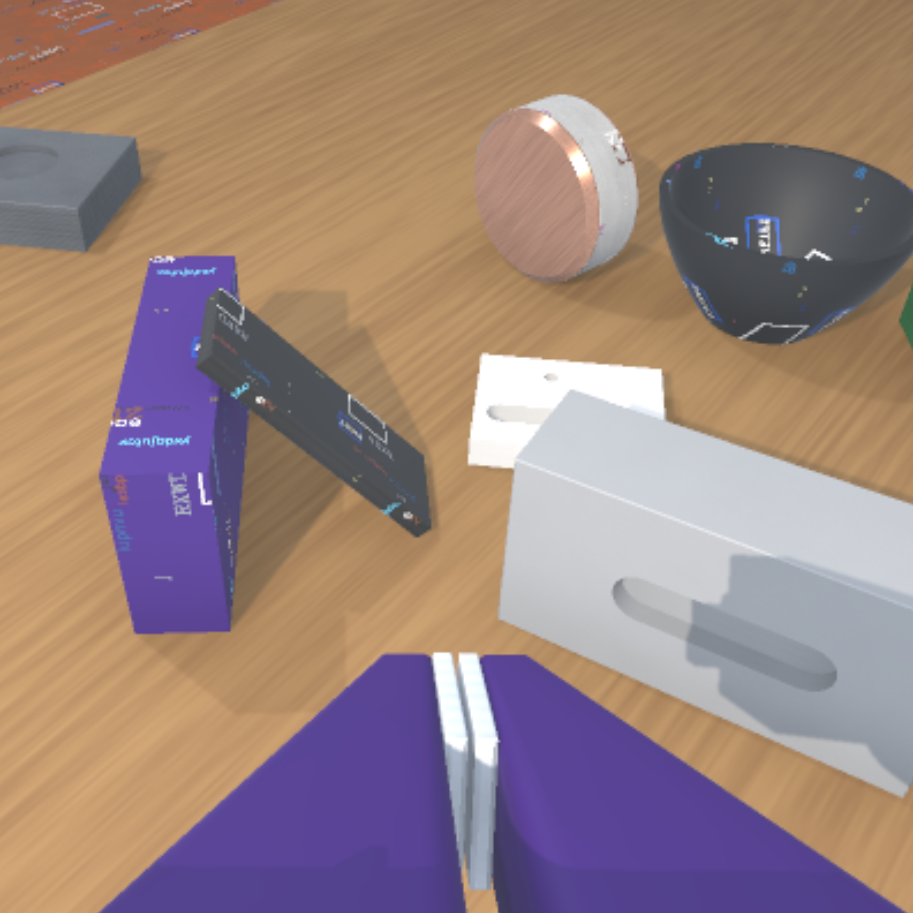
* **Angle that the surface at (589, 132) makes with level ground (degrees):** 28 deg
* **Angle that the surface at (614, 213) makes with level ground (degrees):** 82 deg
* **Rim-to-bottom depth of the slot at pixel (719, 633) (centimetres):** 0.8 centimetres
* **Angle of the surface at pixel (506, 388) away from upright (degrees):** 90 deg
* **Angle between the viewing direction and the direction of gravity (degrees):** 50 deg
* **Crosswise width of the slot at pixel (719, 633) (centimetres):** 1.9 centimetres
